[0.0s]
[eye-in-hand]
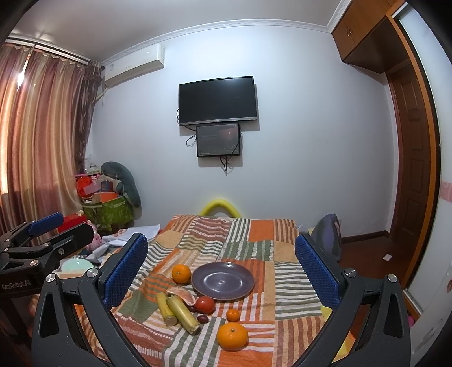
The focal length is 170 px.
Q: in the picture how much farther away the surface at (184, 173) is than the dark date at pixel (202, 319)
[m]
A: 1.34 meters
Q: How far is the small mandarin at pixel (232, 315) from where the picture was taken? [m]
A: 0.34 meters
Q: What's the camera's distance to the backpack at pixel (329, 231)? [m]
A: 1.29 meters
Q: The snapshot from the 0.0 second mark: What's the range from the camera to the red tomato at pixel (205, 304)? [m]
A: 0.36 meters
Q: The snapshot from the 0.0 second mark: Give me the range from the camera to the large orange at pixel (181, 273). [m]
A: 0.48 meters
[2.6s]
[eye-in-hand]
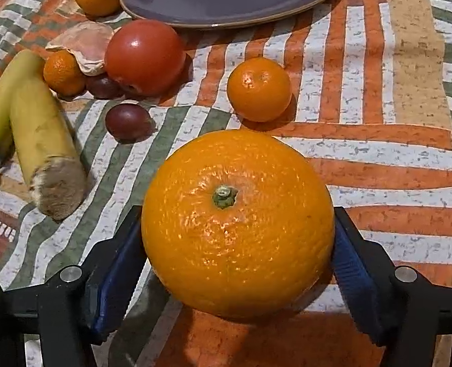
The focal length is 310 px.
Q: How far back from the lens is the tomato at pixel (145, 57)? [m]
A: 0.16 meters
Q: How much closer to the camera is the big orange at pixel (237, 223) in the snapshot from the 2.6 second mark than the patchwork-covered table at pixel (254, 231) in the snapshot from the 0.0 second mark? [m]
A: 0.70 meters
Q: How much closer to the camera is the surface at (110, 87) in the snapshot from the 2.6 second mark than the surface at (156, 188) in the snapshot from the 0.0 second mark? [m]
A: 1.55 meters
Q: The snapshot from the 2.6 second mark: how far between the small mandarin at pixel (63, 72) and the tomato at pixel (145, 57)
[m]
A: 0.08 meters
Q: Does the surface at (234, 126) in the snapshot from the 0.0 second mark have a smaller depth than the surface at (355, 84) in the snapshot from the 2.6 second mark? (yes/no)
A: no
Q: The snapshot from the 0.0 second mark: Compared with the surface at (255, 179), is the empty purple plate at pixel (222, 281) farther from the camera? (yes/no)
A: no
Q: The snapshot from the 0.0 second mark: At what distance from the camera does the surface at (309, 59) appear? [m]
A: 1.26 meters
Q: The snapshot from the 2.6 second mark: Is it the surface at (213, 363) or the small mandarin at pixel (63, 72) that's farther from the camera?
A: the small mandarin at pixel (63, 72)
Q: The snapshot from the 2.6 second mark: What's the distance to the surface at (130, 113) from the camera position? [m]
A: 0.16 meters
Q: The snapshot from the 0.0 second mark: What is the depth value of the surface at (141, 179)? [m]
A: 1.75 meters
